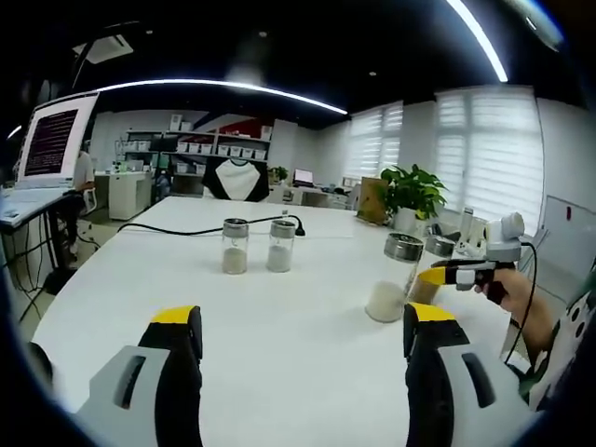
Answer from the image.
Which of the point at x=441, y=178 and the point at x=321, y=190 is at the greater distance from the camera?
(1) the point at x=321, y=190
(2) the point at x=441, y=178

(1) the point at x=321, y=190

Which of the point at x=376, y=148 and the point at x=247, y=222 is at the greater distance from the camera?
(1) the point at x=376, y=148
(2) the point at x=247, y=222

(1) the point at x=376, y=148

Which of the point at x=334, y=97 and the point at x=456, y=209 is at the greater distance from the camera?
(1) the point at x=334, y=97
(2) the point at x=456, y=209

(1) the point at x=334, y=97

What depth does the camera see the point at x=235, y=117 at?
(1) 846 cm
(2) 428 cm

(2) 428 cm

